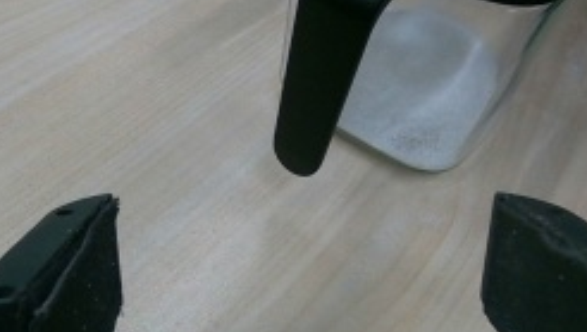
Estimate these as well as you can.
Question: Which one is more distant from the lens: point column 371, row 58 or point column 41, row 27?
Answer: Point column 41, row 27

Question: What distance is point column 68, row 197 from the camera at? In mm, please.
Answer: 157 mm

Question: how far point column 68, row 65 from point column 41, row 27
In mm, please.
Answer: 27 mm

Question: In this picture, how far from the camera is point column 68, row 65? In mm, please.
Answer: 191 mm

